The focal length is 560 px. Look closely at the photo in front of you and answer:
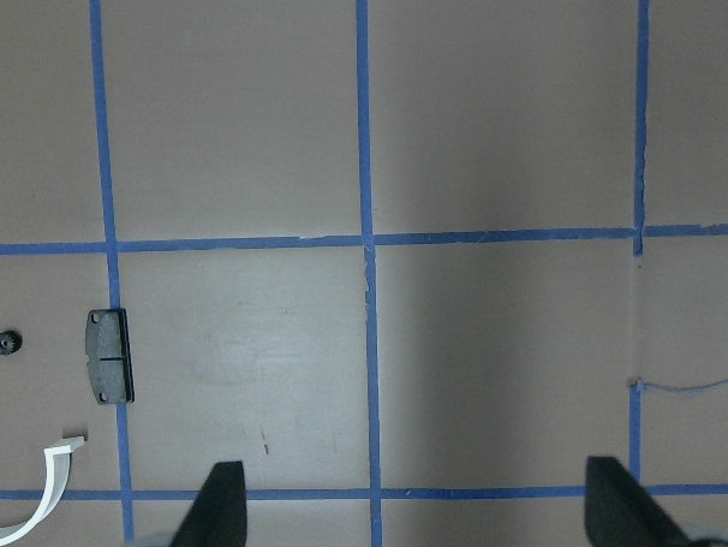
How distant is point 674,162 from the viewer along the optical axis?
0.491 meters

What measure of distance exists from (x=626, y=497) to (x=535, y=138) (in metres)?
0.421

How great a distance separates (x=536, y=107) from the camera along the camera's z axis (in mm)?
494

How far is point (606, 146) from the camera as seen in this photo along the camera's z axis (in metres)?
0.493

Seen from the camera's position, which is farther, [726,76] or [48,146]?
[48,146]

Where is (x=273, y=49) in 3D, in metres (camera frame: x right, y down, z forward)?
(-0.082, -0.202, 0.502)

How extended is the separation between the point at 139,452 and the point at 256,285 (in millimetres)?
198

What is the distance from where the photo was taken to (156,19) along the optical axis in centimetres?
50.6

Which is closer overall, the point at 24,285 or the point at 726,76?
the point at 726,76

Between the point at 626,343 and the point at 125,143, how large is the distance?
49.4 centimetres

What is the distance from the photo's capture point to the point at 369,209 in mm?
508

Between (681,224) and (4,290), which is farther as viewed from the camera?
(4,290)

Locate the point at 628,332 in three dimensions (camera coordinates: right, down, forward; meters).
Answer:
(0.240, 0.053, 0.504)

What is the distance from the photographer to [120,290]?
1.727 feet

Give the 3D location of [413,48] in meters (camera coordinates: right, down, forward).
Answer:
(0.044, -0.200, 0.495)

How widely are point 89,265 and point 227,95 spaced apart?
205 mm

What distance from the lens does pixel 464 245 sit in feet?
1.661

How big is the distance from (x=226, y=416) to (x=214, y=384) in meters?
0.033

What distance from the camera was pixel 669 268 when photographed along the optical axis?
498 millimetres

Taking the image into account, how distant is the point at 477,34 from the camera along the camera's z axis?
49.1cm

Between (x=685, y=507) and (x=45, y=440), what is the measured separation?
61.0 centimetres
